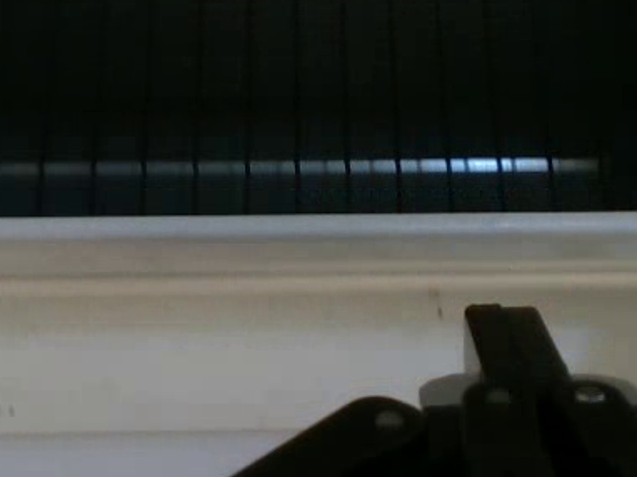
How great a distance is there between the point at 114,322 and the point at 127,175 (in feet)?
0.228

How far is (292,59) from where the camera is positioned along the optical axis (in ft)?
1.521

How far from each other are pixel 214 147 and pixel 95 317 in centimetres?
9.8

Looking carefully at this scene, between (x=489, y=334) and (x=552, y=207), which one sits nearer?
(x=489, y=334)

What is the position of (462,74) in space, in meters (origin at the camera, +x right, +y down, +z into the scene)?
(0.067, -0.076, 0.463)

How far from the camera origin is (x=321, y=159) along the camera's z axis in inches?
18.38

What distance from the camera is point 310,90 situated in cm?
46.5

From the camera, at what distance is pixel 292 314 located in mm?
478

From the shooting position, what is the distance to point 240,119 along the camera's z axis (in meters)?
0.466

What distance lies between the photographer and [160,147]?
0.468 metres

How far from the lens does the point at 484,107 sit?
0.463 meters

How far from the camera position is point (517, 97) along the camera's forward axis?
46.2cm

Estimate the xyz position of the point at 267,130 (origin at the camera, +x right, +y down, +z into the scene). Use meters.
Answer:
(-0.024, -0.050, 0.467)

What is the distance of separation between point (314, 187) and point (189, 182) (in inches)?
2.30

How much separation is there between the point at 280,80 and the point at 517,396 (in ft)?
1.137

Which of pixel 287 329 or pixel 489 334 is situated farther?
pixel 287 329

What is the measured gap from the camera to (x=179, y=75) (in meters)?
0.464

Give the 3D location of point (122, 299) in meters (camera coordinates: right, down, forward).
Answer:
(-0.093, 0.029, 0.479)

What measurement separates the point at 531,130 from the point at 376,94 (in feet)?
0.241

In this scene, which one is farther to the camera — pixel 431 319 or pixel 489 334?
pixel 431 319

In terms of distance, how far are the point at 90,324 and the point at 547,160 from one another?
0.226 meters
